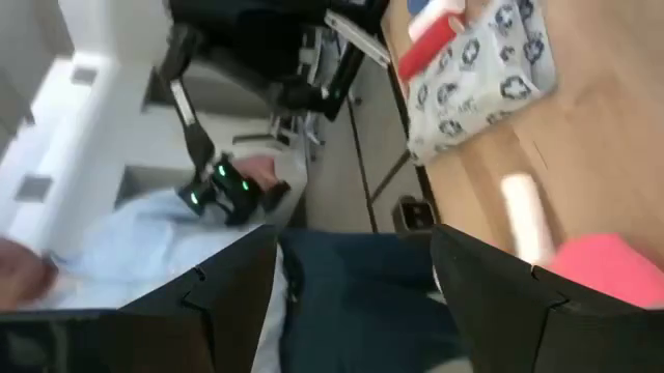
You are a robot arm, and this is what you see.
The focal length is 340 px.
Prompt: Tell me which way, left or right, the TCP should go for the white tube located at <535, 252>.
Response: right

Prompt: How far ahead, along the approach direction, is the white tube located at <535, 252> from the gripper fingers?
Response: 146 millimetres

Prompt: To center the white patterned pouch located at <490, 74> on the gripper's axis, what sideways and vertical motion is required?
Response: right: 138 millimetres, up: 45 millimetres

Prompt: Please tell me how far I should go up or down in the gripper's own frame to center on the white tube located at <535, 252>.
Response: down: 93 millimetres

